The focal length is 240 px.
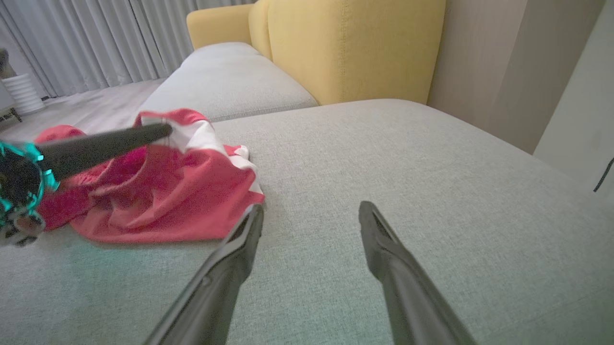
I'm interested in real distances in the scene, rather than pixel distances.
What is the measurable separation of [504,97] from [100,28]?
13.280ft

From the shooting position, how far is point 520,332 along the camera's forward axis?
0.159 meters

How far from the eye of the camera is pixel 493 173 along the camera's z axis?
0.276m

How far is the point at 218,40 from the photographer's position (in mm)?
2397

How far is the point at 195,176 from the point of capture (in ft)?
0.661

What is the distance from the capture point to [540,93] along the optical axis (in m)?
0.585

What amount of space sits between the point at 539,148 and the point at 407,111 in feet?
1.938

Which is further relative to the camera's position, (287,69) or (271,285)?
(287,69)

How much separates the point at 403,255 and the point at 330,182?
194mm

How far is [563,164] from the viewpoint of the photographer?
65.1 cm

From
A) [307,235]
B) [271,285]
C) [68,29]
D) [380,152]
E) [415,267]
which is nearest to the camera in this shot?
[415,267]

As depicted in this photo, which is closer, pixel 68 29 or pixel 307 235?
pixel 307 235

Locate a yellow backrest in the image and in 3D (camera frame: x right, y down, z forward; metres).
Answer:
[354, 43], at (0.115, -0.362, 0.570)

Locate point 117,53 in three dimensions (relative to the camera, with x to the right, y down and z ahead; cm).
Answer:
(-240.0, -175.6, 287.8)

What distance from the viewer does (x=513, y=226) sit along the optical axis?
21.6 centimetres

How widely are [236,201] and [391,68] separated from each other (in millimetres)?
599

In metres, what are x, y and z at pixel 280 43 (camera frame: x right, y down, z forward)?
(-0.132, -0.736, 1.162)

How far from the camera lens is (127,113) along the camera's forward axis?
1.944 metres

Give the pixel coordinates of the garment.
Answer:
[167, 191]
